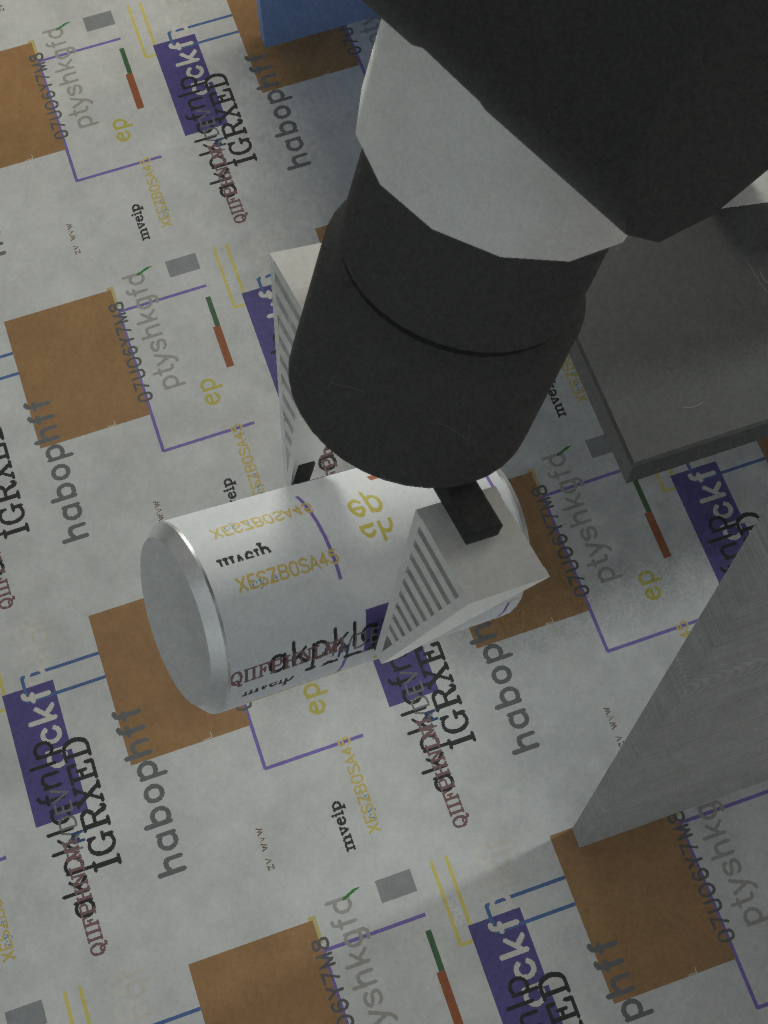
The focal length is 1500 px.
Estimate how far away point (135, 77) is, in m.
1.86
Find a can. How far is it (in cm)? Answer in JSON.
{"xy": [284, 584], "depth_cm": 47.6}
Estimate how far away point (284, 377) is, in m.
0.49
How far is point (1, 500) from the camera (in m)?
1.65
